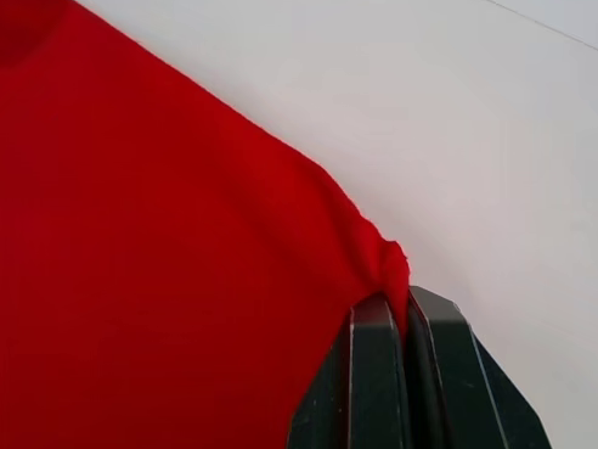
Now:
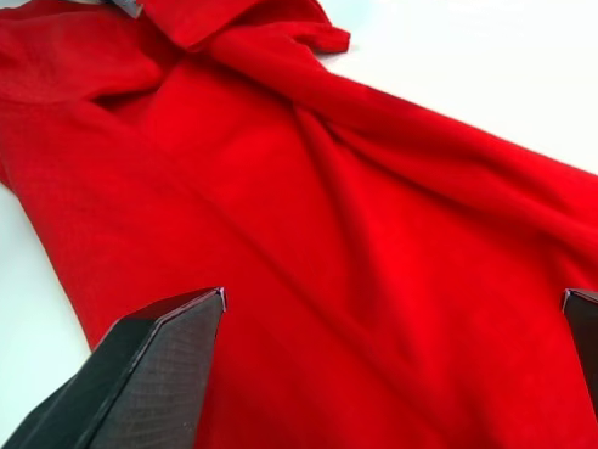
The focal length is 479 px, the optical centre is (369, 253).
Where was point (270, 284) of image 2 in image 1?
out of view
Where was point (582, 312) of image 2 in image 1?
on the gripper
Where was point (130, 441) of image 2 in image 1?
on the gripper
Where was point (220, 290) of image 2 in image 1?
on the gripper
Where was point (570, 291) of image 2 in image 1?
on the gripper
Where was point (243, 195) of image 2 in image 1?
out of view
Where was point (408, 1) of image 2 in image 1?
out of view
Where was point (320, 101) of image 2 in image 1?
out of view
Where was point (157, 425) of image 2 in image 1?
on the gripper
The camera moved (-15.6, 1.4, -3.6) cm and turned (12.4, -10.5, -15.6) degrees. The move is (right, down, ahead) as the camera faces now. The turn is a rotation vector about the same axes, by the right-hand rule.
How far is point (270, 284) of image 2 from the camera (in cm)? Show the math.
Match in image 1: out of view, so can't triangulate
Depth by eye ≈ 17.2 cm
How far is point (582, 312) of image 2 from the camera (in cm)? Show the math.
Match in image 1: it moves with the camera, so can't triangulate
Depth by eye ≈ 9.5 cm
